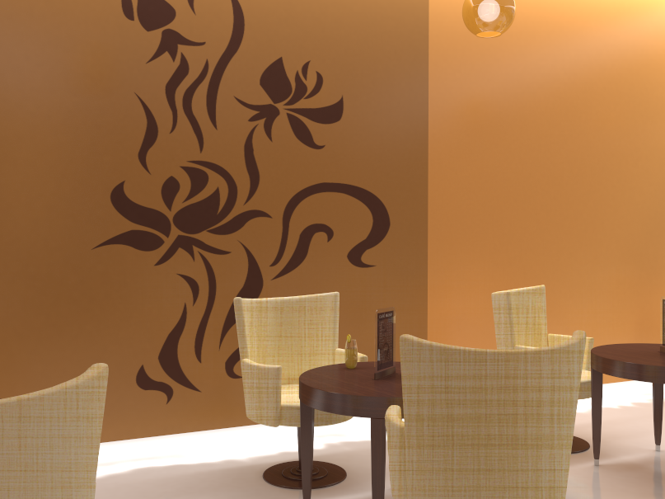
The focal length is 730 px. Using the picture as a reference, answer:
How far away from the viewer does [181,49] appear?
4640 millimetres

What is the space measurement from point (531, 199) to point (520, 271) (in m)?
0.60

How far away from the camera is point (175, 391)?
4.68m

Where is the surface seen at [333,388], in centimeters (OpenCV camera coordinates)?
(0, 63, 331)

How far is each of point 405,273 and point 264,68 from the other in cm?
178

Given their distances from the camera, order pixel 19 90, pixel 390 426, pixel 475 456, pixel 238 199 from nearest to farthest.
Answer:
pixel 475 456, pixel 390 426, pixel 19 90, pixel 238 199

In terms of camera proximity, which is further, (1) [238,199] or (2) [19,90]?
(1) [238,199]

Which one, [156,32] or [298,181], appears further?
[298,181]

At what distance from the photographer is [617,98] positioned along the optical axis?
626 centimetres

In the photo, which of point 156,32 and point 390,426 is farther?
point 156,32

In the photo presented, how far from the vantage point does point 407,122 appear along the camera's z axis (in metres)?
5.37

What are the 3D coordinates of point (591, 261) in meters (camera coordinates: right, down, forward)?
(2.19, 0.10, 6.17)

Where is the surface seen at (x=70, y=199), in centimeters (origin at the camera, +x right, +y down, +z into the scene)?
(-156, -30, 438)

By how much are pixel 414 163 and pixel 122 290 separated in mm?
2277

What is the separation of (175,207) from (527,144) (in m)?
2.89

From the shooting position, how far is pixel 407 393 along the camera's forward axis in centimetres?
263

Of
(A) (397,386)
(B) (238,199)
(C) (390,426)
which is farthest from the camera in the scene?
(B) (238,199)

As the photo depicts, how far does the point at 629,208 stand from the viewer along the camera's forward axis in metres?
6.35

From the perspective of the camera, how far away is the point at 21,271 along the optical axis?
168 inches

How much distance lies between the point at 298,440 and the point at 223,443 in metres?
0.85

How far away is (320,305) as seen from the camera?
14.9ft

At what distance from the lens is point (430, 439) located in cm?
259

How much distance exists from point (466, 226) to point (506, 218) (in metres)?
0.39
